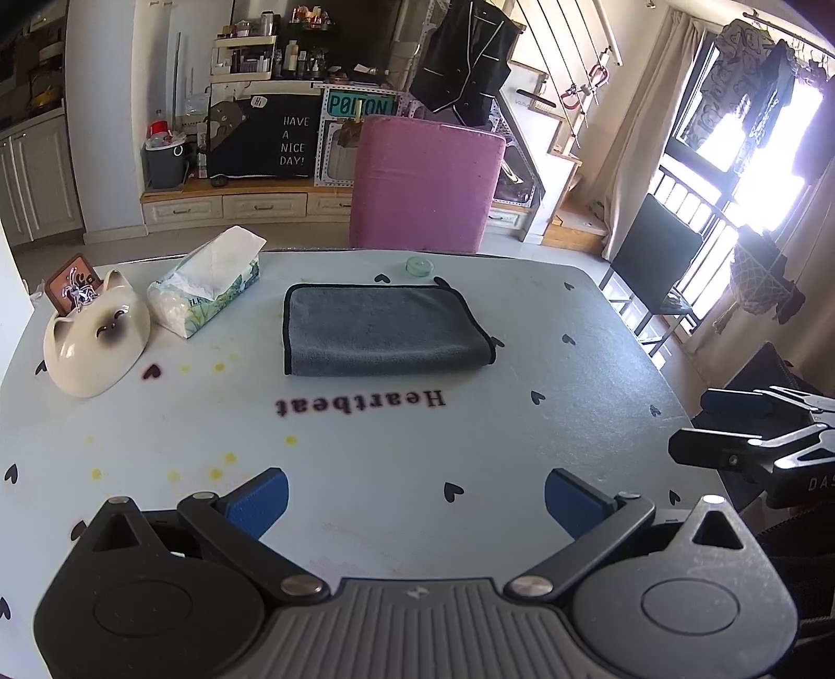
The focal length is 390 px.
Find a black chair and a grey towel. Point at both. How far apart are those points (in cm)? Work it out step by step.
Black chair: at (654, 260), depth ≈ 152.0 cm
Grey towel: at (383, 329), depth ≈ 56.4 cm
Offset in the image plane ≈ 127.0 cm
Depth offset = 152.0 − 56.4 = 95.6 cm
Total distance = √(offset in the image plane² + depth offset²) = √(127.0² + 95.6²) = 159.0 cm
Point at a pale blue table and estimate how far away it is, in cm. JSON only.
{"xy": [469, 443], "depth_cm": 48.6}
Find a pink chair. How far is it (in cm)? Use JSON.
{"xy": [425, 186], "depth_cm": 179.8}
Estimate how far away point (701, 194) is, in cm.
192.5
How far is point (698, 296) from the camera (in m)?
2.15
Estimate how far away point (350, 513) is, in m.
0.40
